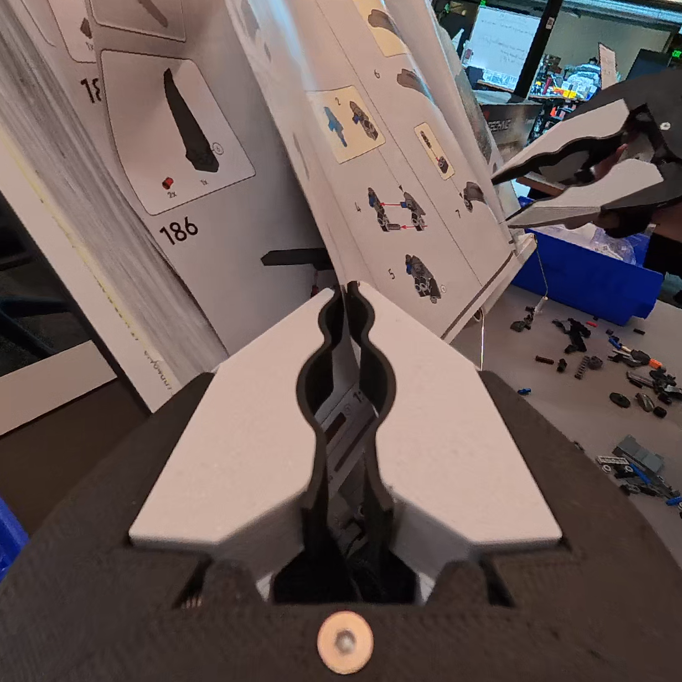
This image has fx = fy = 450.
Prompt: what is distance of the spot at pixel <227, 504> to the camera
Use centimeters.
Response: 6.9

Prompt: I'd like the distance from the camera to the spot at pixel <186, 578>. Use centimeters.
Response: 6.0

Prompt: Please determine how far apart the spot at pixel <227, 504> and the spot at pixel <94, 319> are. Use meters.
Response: 0.097

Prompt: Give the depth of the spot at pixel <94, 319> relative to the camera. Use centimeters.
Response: 13.9

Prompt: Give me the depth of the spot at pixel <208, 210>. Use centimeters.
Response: 15.7

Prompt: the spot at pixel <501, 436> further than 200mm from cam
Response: No.

